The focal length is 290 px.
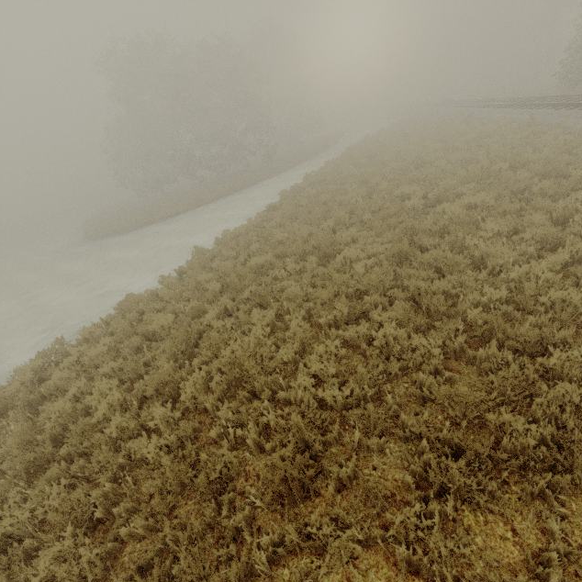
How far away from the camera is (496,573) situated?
2.44 m

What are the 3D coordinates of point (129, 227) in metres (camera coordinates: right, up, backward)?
(-15.41, 6.12, -28.11)

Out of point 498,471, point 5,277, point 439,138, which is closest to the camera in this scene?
point 498,471

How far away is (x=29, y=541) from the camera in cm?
399

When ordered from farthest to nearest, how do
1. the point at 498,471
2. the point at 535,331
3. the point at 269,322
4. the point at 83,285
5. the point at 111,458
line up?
the point at 83,285 → the point at 269,322 → the point at 111,458 → the point at 535,331 → the point at 498,471

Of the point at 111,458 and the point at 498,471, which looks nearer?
the point at 498,471

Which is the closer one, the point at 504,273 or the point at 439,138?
the point at 504,273

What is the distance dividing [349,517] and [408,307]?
3.64 meters

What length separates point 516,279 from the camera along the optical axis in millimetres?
5583

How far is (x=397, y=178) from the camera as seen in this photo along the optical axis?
13.9 meters

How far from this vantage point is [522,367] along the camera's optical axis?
4.38m

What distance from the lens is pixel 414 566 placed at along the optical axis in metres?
2.90

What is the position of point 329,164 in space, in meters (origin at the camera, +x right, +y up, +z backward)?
(3.04, 10.11, -23.53)

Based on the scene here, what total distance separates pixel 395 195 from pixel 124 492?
12.4 meters

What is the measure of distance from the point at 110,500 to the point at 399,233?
8782 mm

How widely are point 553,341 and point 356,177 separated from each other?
47.3 feet

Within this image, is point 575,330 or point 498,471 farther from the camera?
point 575,330

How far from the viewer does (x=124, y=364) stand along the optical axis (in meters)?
7.08

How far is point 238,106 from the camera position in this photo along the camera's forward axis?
3371 cm

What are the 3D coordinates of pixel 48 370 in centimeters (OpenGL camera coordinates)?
(-676, -221, -817)

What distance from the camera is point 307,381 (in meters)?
4.95

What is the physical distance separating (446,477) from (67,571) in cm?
442
